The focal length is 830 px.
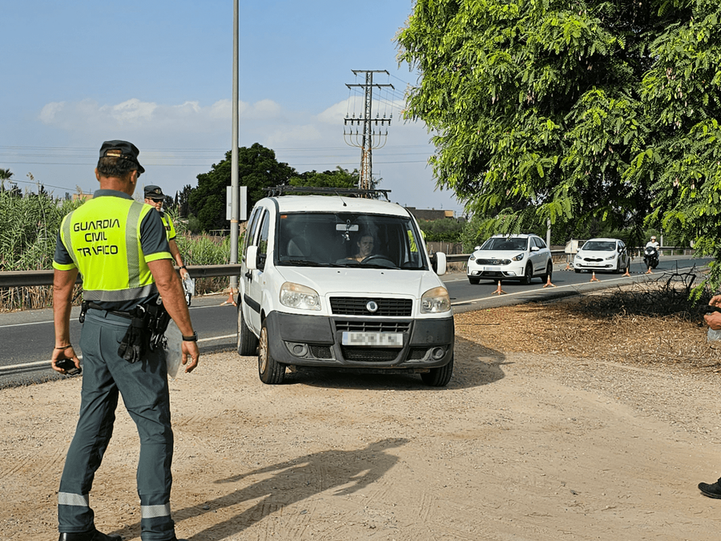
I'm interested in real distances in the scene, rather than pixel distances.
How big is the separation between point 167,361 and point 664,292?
14.7m

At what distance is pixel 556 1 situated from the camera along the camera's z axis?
42.0ft

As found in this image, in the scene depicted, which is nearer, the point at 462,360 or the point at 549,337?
the point at 462,360

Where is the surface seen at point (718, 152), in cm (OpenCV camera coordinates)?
(482, -159, 1152)

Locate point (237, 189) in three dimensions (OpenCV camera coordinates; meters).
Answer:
(-3.06, -2.01, 20.57)

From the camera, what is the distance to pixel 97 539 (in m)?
3.94

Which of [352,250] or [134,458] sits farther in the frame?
[352,250]

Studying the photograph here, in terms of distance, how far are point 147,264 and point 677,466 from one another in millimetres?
4158

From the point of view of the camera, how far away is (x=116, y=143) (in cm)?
408

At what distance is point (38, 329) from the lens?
12.7 meters

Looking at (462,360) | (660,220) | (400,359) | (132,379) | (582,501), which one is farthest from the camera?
(660,220)

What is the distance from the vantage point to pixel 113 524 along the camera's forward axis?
4364 mm

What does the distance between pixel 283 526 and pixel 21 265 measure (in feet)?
45.7

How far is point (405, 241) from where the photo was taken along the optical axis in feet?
30.5

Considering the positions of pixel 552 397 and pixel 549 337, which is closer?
pixel 552 397

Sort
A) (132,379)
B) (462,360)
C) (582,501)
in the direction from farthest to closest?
1. (462,360)
2. (582,501)
3. (132,379)

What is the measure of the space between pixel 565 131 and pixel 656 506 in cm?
891

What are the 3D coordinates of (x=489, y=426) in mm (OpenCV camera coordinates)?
(1076, 1310, 7052)

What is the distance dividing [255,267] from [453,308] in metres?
9.69

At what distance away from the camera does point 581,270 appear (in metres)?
38.4

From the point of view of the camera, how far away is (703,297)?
16.7 m

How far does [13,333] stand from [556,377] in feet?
25.7

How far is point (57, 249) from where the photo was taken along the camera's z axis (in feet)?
13.7
